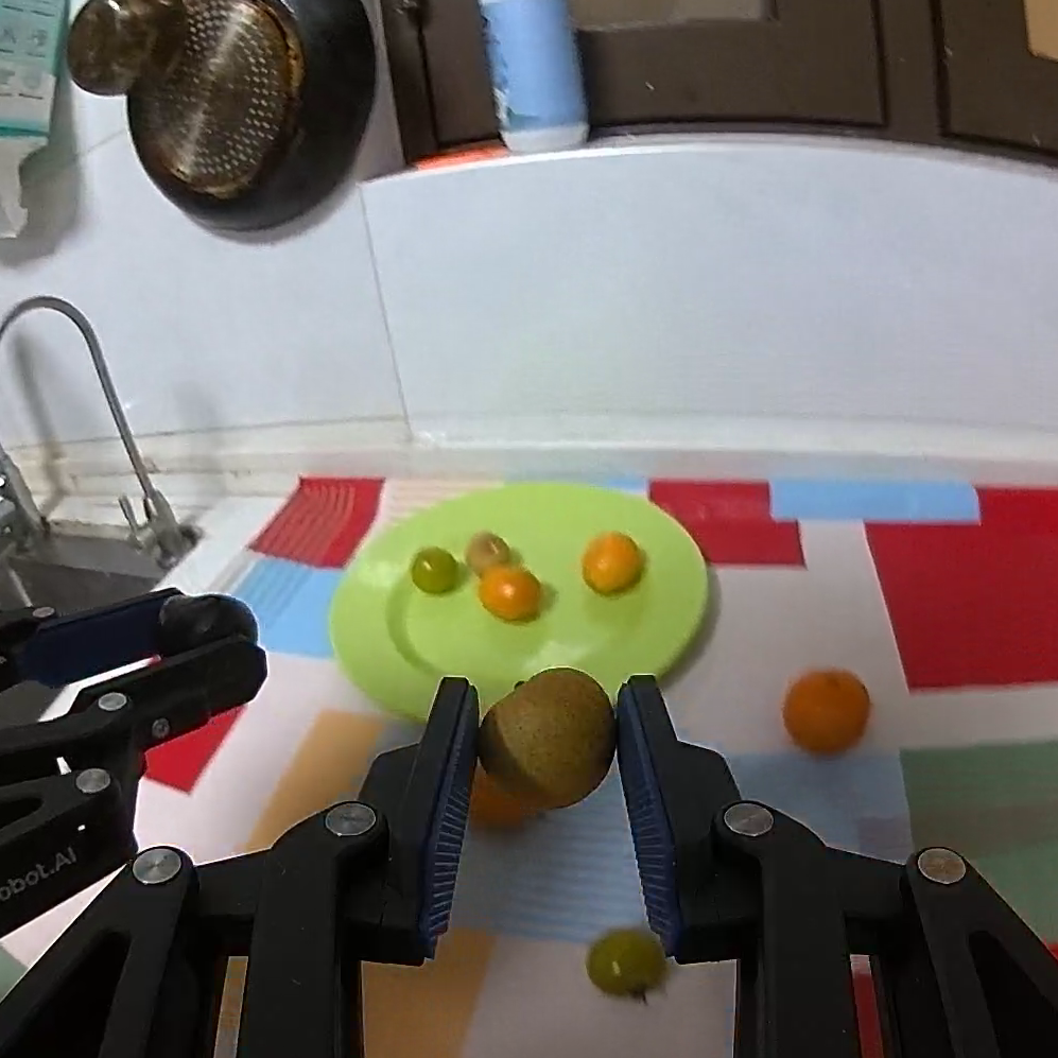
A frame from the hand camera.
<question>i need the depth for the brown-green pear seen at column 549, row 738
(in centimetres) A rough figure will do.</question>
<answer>11 centimetres</answer>
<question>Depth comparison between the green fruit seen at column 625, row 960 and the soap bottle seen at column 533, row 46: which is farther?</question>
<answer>the soap bottle</answer>
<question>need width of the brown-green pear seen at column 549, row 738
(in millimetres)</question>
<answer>25 millimetres</answer>
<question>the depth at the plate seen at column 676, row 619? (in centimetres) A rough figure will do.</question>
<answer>34 centimetres</answer>
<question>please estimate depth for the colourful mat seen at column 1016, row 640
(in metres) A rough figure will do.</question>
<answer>0.30 metres</answer>
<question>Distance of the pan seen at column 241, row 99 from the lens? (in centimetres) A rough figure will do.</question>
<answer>33 centimetres</answer>
